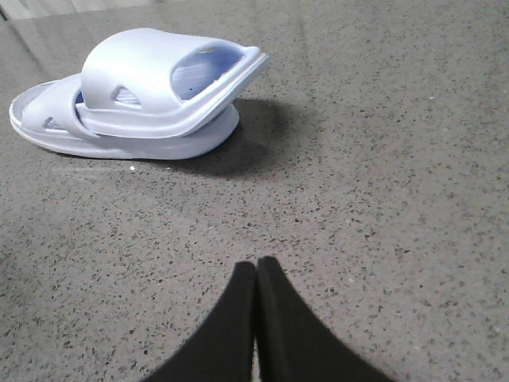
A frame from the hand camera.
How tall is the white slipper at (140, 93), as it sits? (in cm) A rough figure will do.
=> 10
